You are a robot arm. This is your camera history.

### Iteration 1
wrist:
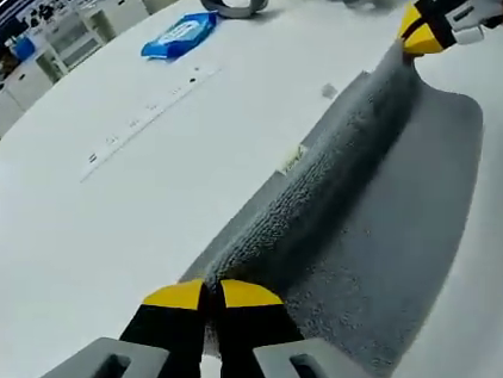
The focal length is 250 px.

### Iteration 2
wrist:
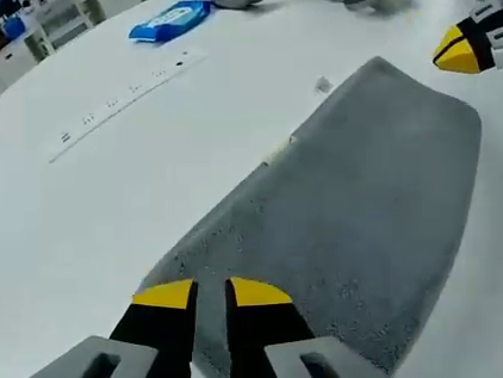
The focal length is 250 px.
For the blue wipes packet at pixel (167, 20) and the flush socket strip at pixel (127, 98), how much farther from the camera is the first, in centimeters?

The camera's distance to the blue wipes packet at pixel (167, 20) is greater than its distance to the flush socket strip at pixel (127, 98) by 10.0 cm.

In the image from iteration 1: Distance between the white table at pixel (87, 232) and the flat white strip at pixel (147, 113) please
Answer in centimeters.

Straight-line distance, the white table at pixel (87, 232) to the flat white strip at pixel (147, 113): 19.9 cm.

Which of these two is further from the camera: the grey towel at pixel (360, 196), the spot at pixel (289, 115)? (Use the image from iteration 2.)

Ranking the grey towel at pixel (360, 196) and the spot at pixel (289, 115) by depth, the farther comes out as the spot at pixel (289, 115).

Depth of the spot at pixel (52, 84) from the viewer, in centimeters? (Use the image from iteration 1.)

From where the picture was taken, the spot at pixel (52, 84) is about 167.6 cm away.

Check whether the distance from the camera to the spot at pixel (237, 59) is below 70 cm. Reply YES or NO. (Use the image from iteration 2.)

YES

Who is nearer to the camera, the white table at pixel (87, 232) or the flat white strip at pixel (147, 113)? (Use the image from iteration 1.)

Between the white table at pixel (87, 232) and the flat white strip at pixel (147, 113), the lens is nearest to the white table.

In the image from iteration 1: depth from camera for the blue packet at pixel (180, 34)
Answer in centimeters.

The blue packet at pixel (180, 34) is at a depth of 44.1 cm.

